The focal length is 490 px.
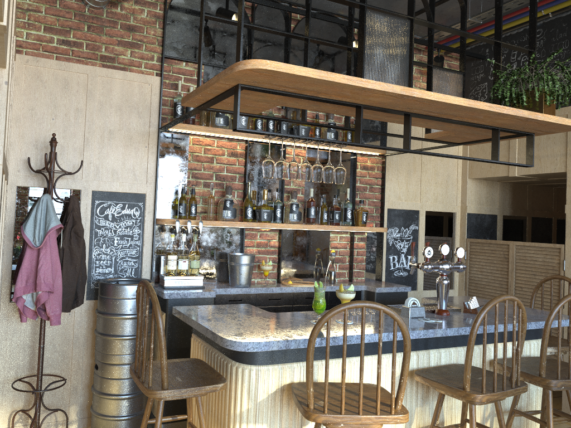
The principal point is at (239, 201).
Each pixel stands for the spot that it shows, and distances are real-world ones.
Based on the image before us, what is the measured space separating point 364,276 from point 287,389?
2395 mm

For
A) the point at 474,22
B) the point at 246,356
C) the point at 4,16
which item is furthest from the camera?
the point at 474,22

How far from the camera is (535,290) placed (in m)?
3.59

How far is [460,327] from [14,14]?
106 inches

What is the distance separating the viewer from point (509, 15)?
13.0ft

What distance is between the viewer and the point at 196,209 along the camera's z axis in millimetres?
3656

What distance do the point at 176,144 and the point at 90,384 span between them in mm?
1830

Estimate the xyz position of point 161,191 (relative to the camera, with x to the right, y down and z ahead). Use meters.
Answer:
(-0.57, -0.07, 3.67)

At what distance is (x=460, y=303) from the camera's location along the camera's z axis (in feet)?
11.0

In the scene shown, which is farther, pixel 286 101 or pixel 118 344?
pixel 118 344

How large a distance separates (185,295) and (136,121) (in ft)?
4.29

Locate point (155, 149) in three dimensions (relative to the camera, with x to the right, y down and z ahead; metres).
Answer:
(-0.62, -0.38, 3.65)

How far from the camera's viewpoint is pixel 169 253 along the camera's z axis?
3.51 meters

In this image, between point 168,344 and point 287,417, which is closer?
point 287,417

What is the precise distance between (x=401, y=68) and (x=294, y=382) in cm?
180

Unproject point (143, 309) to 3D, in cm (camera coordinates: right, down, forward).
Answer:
(-43, 49, 223)

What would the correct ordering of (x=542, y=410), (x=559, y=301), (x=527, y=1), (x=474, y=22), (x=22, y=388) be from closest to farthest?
(x=559, y=301)
(x=542, y=410)
(x=22, y=388)
(x=527, y=1)
(x=474, y=22)

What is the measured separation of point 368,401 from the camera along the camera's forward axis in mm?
2048

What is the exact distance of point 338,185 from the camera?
4.33 meters

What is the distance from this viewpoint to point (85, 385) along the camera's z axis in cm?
342

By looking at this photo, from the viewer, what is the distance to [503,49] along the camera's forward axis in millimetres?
4622

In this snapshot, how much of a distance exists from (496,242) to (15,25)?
4.27 m

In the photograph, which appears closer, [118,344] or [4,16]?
[4,16]
